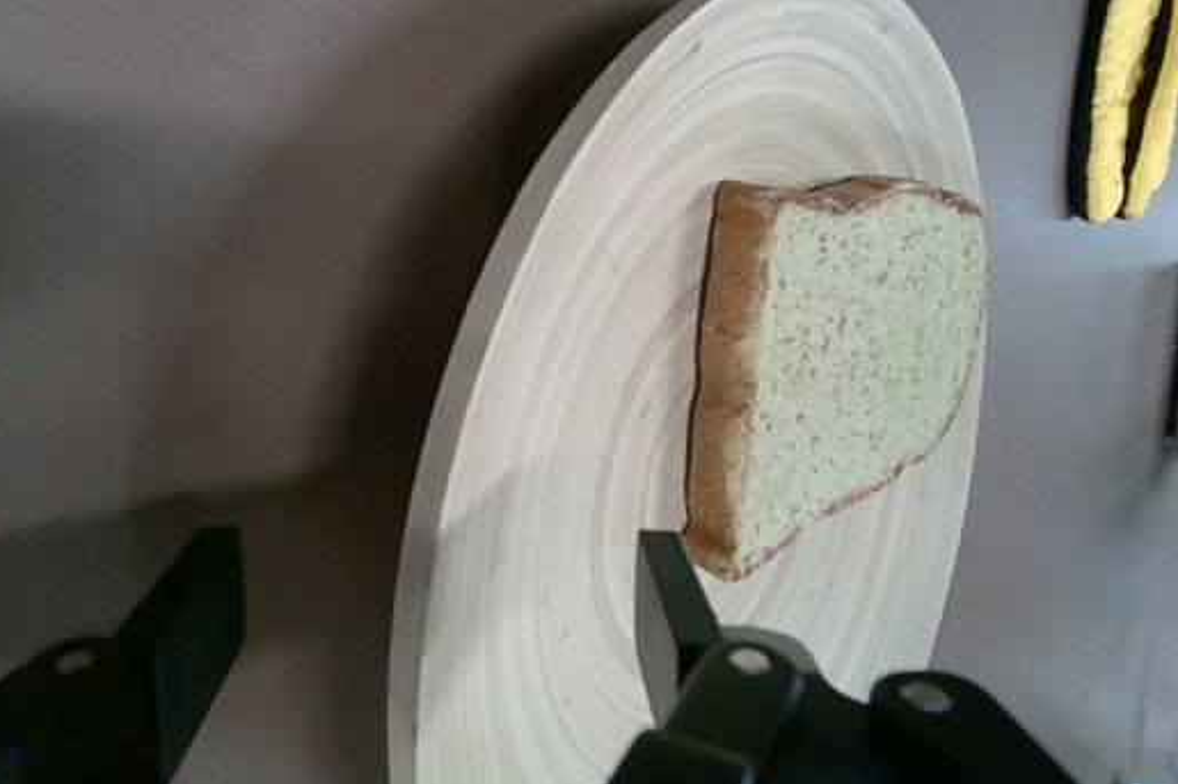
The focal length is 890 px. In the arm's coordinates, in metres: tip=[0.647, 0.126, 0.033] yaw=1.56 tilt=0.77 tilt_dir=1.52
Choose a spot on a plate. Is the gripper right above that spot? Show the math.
Plate: pixel (598, 394)
Spot straight below the gripper: (436, 598)
Gap right in the image ≈ 0.071 m
Gap up in the image ≈ 0.021 m
Image right, in the arm's axes = (cos(yaw), sin(yaw)) = (cos(1.56), sin(1.56)) = (0.011, 1.000)
Image up, in the arm's axes = (-sin(yaw), cos(yaw)) = (-1.000, 0.011)
Move = gap right × image right + gap up × image up = 0.071 × (0.011, 1.000) + 0.021 × (-1.000, 0.011) = (-0.020, 0.071) m
Target = tip + move = (0.647, 0.126) + (-0.020, 0.071) = (0.627, 0.197) m
Length of the move = √((-0.020)² + 0.071²) = 0.074 m
Lined up (within 0.02 m)? 0.074 ≥ 0.02, so no
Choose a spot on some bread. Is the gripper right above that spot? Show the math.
Bread: pixel (840, 355)
Spot straight below the gripper: (436, 598)
Gap right in the image ≈ 0.169 m
Gap up in the image ≈ 0.017 m
Image right, in the arm's axes = (cos(yaw), sin(yaw)) = (cos(1.56), sin(1.56)) = (0.011, 1.000)
Image up, in the arm's axes = (-sin(yaw), cos(yaw)) = (-1.000, 0.011)
Move = gap right × image right + gap up × image up = 0.169 × (0.011, 1.000) + 0.017 × (-1.000, 0.011) = (-0.015, 0.169) m
Target = tip + move = (0.647, 0.126) + (-0.015, 0.169) = (0.632, 0.295) m
Length of the move = √((-0.015)² + 0.169²) = 0.170 m
Lined up (within 0.02 m)? 0.170 ≥ 0.02, so no
